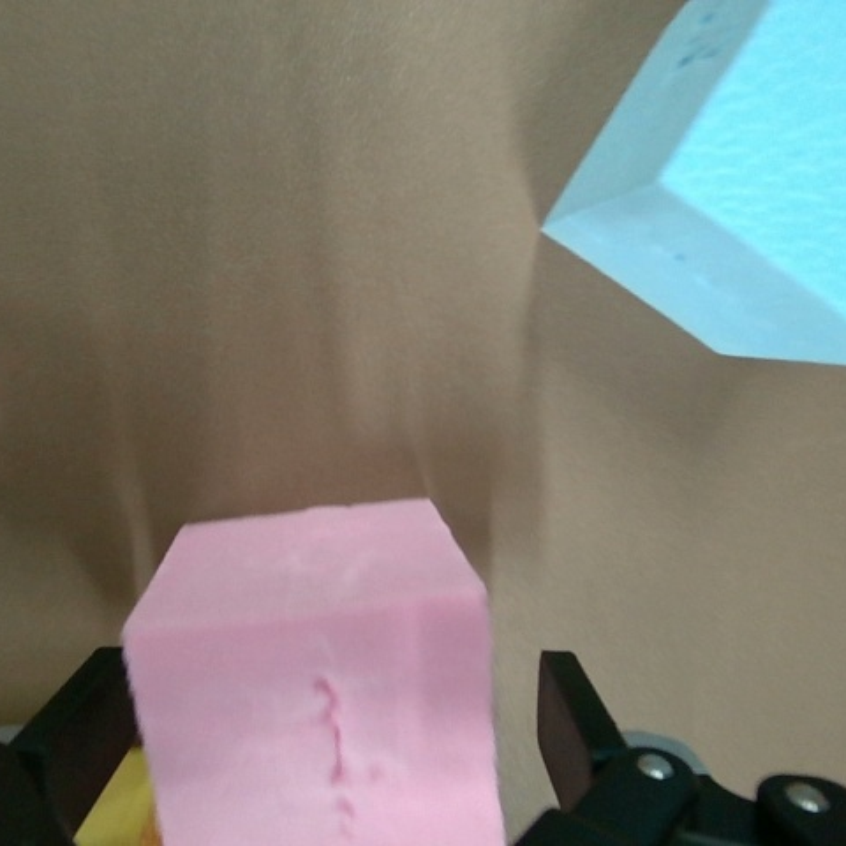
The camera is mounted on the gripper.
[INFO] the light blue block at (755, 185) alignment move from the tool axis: 0.071m to the right, 0.106m up.
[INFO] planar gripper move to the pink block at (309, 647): 0.001m to the left, 0.030m up.
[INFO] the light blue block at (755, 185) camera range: 0.109m.
